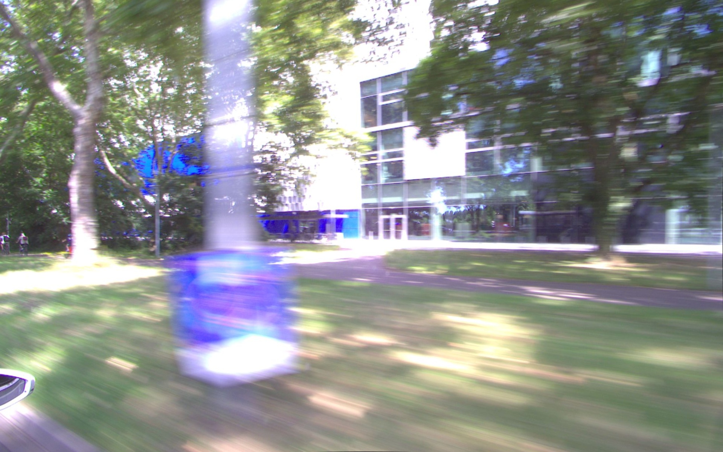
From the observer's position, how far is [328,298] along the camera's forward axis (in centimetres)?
719

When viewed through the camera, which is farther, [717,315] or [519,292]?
[519,292]

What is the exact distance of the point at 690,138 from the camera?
48.1ft

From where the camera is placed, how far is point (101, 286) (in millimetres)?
8936

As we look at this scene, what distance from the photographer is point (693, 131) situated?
49.0ft

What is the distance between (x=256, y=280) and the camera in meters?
2.57

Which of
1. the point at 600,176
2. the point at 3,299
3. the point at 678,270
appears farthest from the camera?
the point at 600,176

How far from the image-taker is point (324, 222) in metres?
38.6

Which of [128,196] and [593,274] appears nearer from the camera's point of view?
[593,274]

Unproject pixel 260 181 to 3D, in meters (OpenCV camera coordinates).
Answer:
(-6.43, -3.11, 23.28)

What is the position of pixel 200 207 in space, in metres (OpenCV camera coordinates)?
(-10.42, -1.58, 23.90)

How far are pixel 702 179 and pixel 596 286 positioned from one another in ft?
25.3

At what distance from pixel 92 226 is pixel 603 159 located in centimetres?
1979

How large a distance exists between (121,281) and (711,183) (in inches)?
926

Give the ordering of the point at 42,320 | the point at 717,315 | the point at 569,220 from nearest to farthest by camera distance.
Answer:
the point at 42,320, the point at 717,315, the point at 569,220

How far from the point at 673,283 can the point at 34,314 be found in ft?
49.0

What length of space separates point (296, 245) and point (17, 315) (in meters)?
24.8

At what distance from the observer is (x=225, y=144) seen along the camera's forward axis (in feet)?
8.63

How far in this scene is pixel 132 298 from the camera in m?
7.08

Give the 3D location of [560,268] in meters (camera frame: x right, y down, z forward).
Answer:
(8.08, 1.40, 15.08)

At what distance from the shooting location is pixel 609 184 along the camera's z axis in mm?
15672

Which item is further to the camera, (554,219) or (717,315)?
(554,219)

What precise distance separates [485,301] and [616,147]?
40.8 feet
